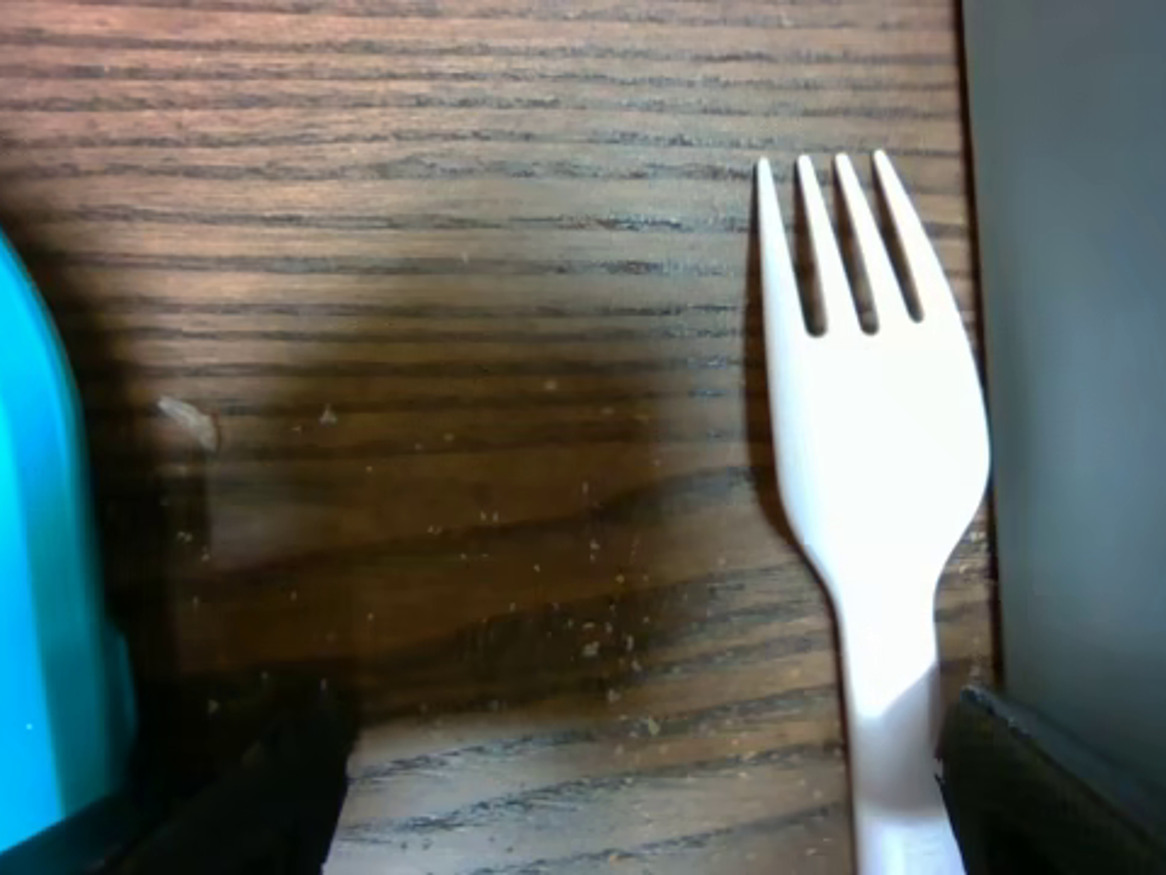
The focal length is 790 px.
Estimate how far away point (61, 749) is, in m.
0.08
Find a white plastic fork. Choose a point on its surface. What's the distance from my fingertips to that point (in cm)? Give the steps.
Where the fingertips would meet: at (639, 724), depth: about 9.5 cm
White plastic fork: at (873, 463), depth: about 10.0 cm
Forward = object depth - fingertip depth = 10.0 - 9.5 = 0.5 cm
Right of the fingertips: about 3.0 cm
Down from the fingertips: about -3.1 cm
Straight-line distance = sqrt(forward^2 + right^2 + down^2) = sqrt(0.5^2 + 3.0^2 + (-3.1)^2) = 4.3 cm
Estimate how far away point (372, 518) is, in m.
0.10
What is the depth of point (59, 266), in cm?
9.1
